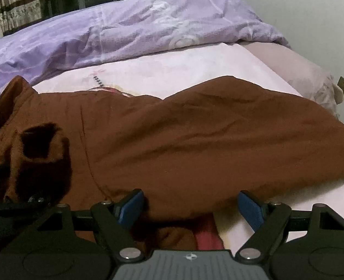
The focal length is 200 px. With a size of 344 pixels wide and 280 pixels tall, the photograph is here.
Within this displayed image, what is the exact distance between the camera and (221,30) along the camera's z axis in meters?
0.478

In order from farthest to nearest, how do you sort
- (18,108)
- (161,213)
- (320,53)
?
(320,53), (18,108), (161,213)

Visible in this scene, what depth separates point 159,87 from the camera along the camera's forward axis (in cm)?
34.2

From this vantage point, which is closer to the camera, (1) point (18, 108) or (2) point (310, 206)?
(2) point (310, 206)

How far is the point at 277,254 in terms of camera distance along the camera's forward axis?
1.95 inches

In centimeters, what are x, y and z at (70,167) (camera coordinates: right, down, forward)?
(-10.8, 2.8, 19.8)

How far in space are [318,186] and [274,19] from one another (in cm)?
126.6

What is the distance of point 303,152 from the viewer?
19.1cm

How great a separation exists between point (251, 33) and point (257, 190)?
50.8 cm

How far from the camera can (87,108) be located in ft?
0.909

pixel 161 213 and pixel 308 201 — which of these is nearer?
pixel 161 213

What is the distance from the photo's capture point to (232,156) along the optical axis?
192 mm

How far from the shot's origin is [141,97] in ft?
0.936

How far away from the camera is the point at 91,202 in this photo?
0.536 feet

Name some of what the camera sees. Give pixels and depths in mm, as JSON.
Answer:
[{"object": "pink-sheeted bed", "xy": [190, 69], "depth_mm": 385}, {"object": "big rust-brown cotton shirt", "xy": [217, 138], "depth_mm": 208}, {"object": "lilac duvet", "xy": [124, 33], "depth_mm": 443}]

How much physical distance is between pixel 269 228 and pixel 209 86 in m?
0.216

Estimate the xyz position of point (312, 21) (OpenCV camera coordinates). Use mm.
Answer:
(721, -638, 767)

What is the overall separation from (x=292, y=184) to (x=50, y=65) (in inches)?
21.05
